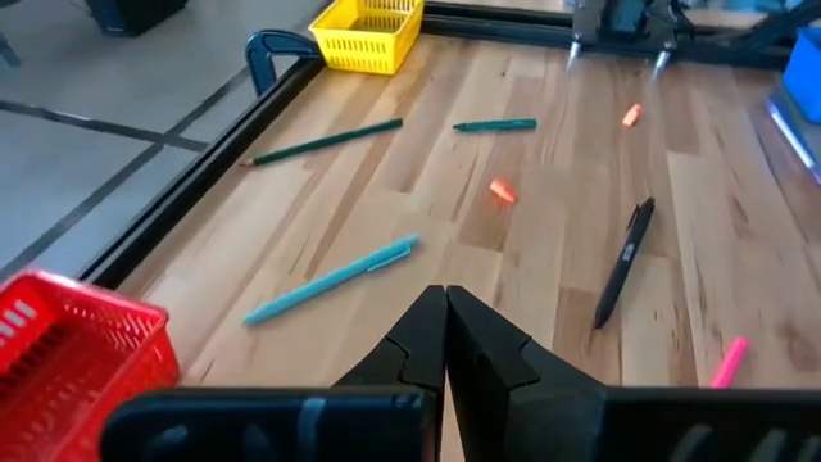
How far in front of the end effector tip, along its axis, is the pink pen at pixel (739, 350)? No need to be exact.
13 centimeters.
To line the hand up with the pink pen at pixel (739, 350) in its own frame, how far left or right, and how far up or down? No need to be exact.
Right 20 centimeters, then down 11 centimeters.
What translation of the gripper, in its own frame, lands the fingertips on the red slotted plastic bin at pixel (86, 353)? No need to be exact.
Left 23 centimeters, then down 11 centimeters, then forward 13 centimeters.
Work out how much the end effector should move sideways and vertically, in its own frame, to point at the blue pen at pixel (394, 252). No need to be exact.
Left 3 centimeters, then down 7 centimeters.
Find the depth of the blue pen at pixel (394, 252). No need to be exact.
33 centimeters.
